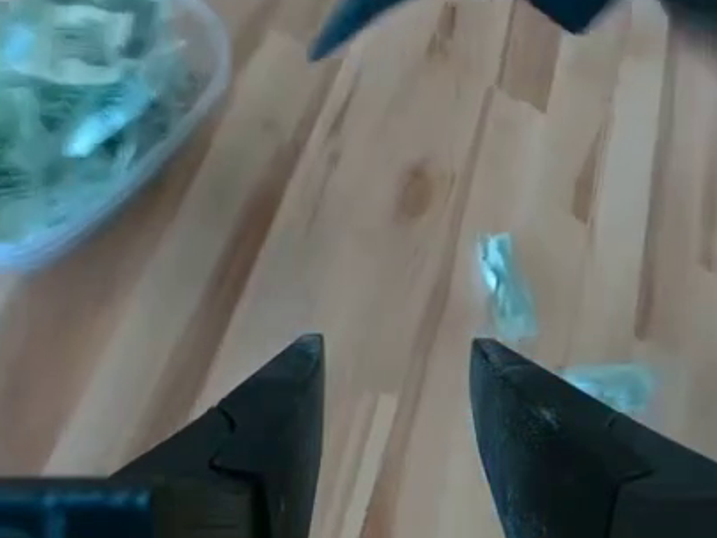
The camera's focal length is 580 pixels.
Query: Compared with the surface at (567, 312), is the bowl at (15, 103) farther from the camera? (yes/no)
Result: No
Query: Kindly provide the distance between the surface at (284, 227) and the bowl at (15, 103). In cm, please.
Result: Straight line: 12.4 centimeters.
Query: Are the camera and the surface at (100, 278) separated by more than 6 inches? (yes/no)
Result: Yes
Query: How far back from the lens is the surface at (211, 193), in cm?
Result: I'd estimate 27.7 centimeters.
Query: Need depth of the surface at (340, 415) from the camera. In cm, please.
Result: Estimated at 26.7 centimeters.
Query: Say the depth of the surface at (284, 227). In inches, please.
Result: Estimated at 11.2 inches.
